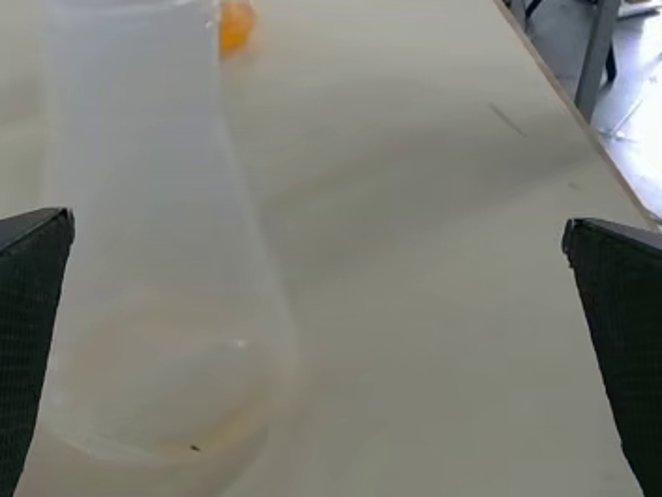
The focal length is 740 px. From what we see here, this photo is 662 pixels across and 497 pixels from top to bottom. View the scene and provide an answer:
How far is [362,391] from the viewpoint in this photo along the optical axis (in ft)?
0.752

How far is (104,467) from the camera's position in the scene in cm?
20.1

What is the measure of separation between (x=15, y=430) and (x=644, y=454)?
0.069 metres

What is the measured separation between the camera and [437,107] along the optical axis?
1.316 ft

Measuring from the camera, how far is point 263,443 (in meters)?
0.210

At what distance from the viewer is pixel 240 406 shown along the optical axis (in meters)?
0.221

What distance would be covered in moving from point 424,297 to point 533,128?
15.6cm

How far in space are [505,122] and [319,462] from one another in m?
0.238

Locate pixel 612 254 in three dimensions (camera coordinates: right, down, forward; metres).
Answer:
(0.035, 0.000, 0.095)

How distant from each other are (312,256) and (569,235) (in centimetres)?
18.1

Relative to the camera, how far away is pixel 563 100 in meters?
0.408

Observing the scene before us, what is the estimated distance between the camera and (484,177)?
344 millimetres

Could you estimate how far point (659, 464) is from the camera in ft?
0.275

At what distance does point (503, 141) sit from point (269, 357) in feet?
0.623

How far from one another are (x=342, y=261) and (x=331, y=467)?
0.314ft

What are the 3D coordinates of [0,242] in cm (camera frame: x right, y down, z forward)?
(-3.6, -0.1, 7.9)

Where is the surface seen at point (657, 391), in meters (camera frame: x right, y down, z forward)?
(0.035, 0.015, 0.084)

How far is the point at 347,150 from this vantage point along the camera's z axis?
35.9 cm
